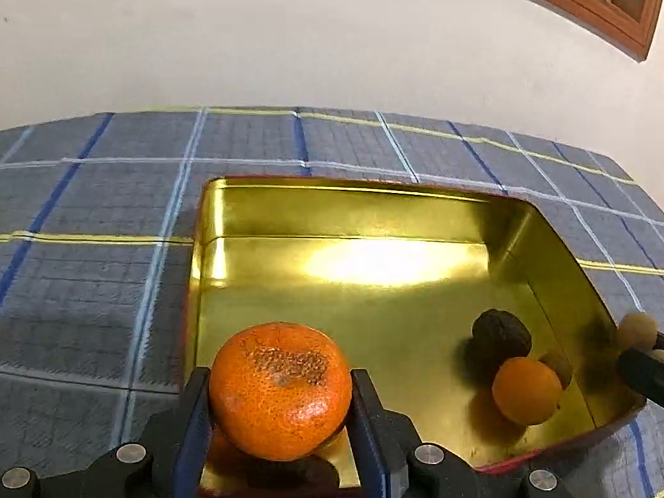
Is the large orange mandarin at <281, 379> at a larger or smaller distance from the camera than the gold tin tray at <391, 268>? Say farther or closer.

Closer

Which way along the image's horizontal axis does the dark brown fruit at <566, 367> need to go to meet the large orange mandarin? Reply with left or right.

Left

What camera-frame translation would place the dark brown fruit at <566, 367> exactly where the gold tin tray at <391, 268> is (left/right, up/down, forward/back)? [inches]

3.6 in to the left / 2.3 in up / 2.9 in forward

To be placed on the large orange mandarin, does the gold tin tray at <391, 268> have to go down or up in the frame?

Down

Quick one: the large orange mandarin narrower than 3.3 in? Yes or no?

Yes

